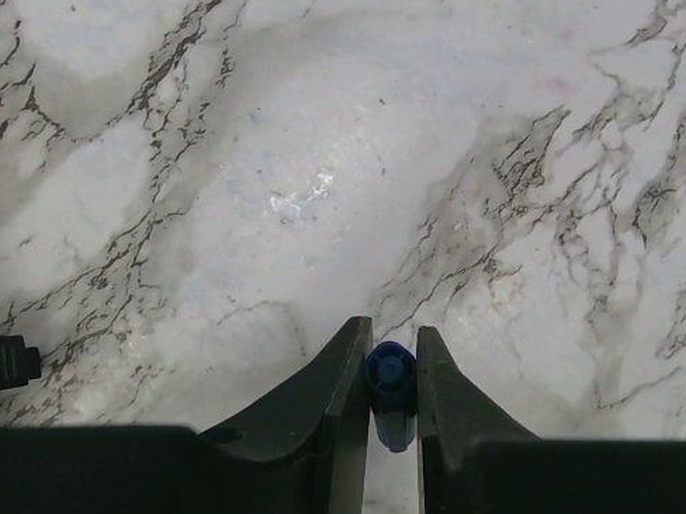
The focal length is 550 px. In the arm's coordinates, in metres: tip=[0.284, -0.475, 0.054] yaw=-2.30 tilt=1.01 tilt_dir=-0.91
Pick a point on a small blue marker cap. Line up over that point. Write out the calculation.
Small blue marker cap: at (388, 377)
Where the gripper would land: (389, 339)
Offset right in the image ~ -0.005 m
Offset up in the image ~ -0.008 m
Image right, in the arm's axes = (cos(yaw), sin(yaw)) = (cos(-2.30), sin(-2.30)) = (-0.666, -0.746)
Image up, in the arm's axes = (-sin(yaw), cos(yaw)) = (0.746, -0.666)
Move = offset right * image right + offset up * image up = -0.005 * (-0.666, -0.746) + (-0.008) * (0.746, -0.666) = (-0.003, 0.009) m
Target = tip + move = (0.284, -0.475) + (-0.003, 0.009) = (0.281, -0.466) m
Length of the move = sqrt((-0.003)**2 + 0.009**2) = 0.009 m
Already lined up (within 0.02 m)? 0.009 < 0.02, so yes
